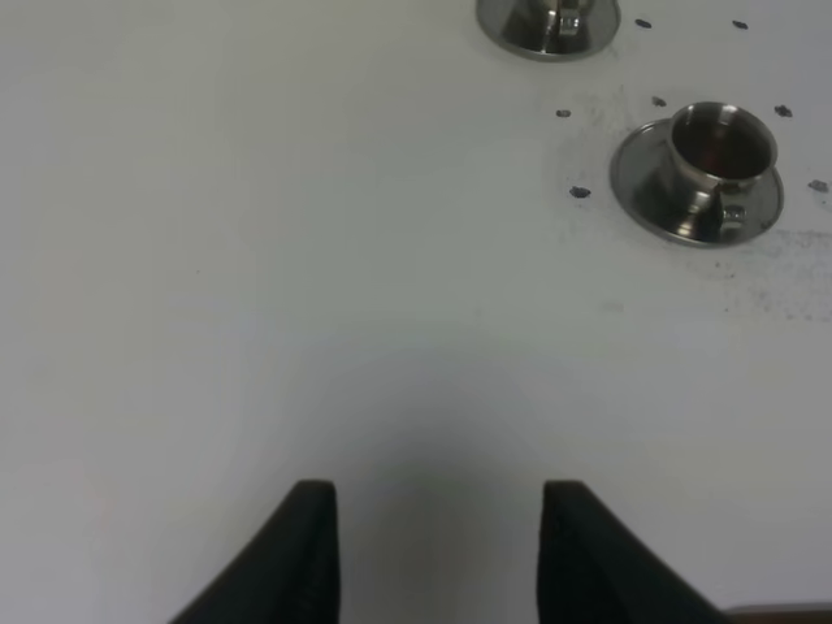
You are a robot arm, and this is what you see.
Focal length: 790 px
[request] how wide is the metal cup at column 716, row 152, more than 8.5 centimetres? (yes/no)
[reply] no
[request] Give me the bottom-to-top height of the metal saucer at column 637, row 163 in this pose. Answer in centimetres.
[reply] 2.8 centimetres
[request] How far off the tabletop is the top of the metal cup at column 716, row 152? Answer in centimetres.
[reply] 4.4 centimetres
